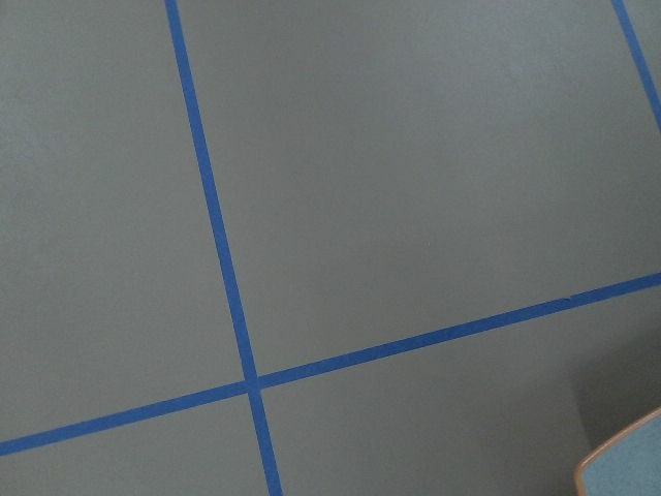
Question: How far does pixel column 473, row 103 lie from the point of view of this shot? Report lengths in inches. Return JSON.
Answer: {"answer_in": 16.7}

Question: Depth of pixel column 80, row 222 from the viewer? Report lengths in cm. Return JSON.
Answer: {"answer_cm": 39.7}

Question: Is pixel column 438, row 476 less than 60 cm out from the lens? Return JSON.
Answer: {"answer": true}

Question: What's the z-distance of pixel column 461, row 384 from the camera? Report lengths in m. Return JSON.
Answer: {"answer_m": 0.388}

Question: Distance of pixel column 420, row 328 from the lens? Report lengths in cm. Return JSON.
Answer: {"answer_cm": 39.3}

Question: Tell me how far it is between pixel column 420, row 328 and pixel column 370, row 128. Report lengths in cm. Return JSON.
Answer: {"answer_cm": 17.6}

